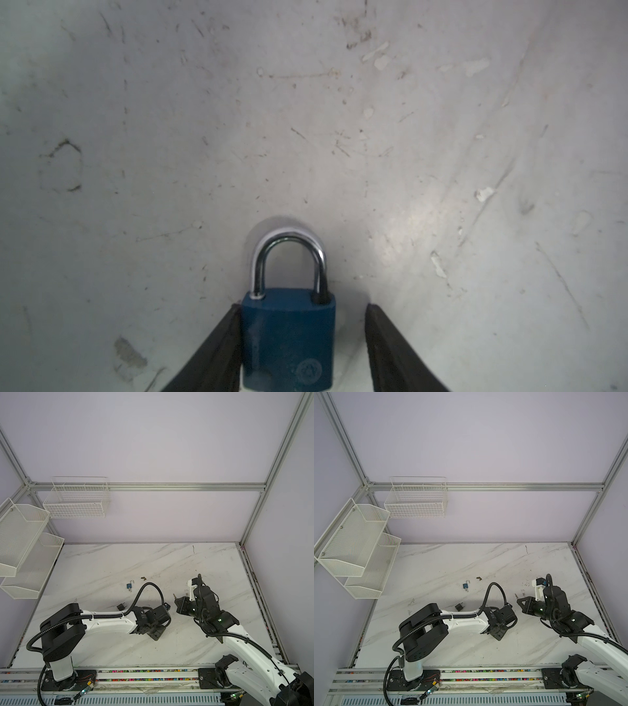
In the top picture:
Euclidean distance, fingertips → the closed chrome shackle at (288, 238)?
Approx. 3.4 centimeters
